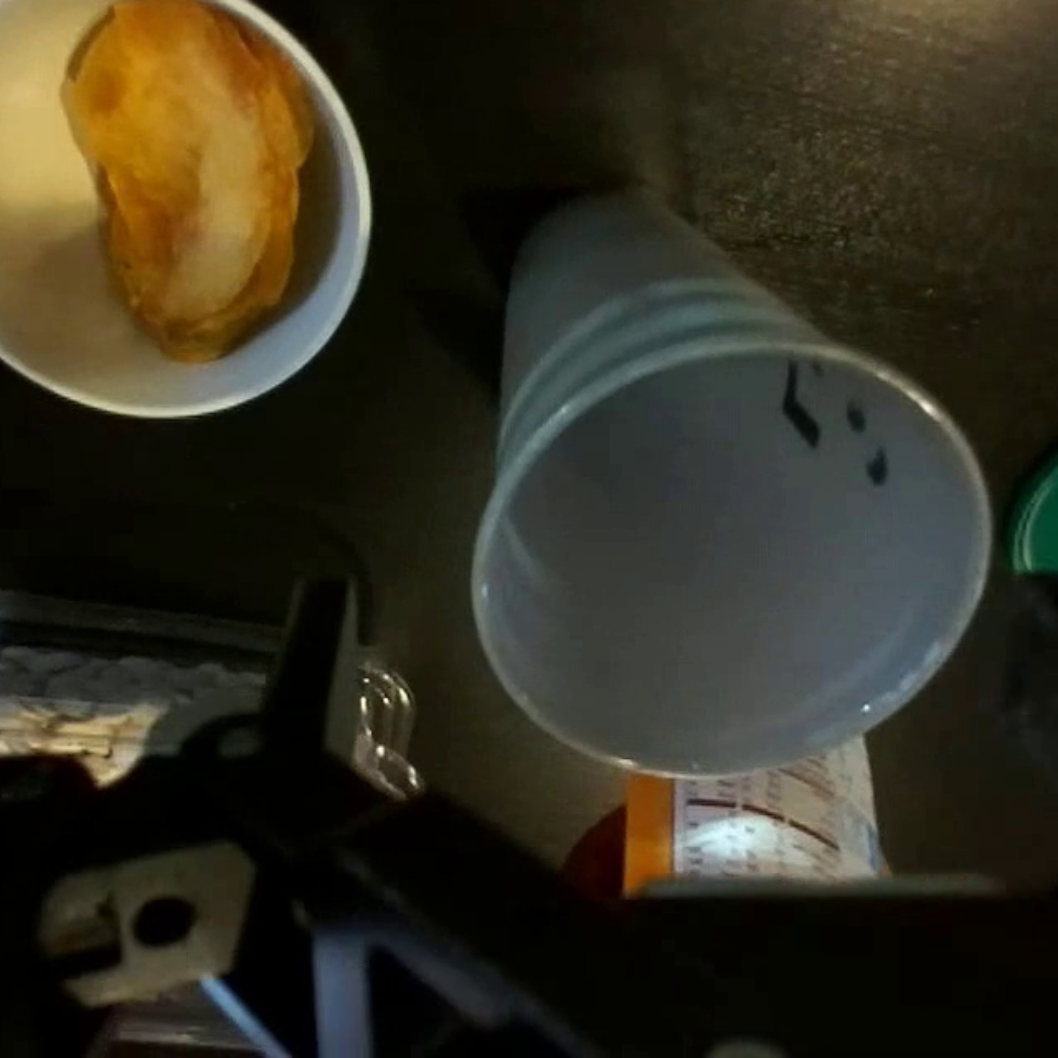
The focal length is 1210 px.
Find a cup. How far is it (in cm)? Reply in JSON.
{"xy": [733, 552], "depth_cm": 29.6}
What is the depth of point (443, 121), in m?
0.357
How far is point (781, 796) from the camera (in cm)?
35.4
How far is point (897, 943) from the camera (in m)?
0.090
